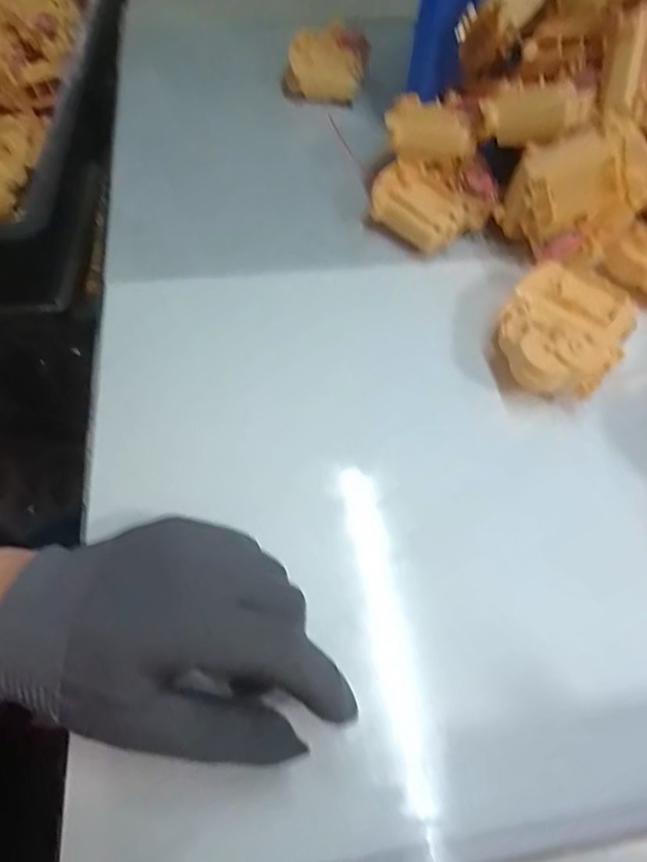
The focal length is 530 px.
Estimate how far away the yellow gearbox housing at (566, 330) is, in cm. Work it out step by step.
Endpoints: (585, 271), (534, 395)
True span ≈ 8.2 cm
Span in pixels = √((585 − 534)² + (395 − 271)²) = 134 px
Distance from the camera = focal length × true span ÷ span in pixels = 530 × 8.2 ÷ 134 = 32.4 cm
